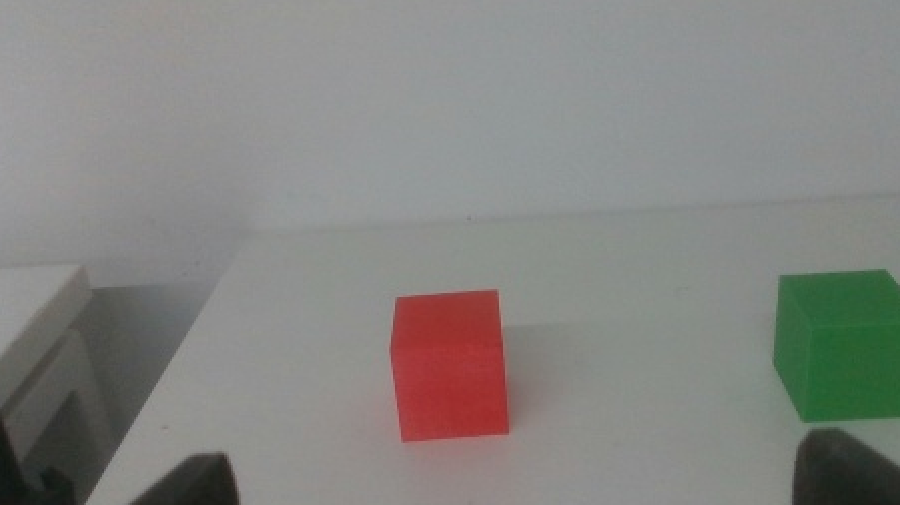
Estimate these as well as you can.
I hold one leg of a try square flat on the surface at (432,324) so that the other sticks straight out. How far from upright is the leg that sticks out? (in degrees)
0 degrees
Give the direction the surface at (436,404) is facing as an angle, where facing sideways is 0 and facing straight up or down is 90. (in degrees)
1 degree
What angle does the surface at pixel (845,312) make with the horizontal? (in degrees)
1 degree
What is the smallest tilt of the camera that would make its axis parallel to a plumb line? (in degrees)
66 degrees
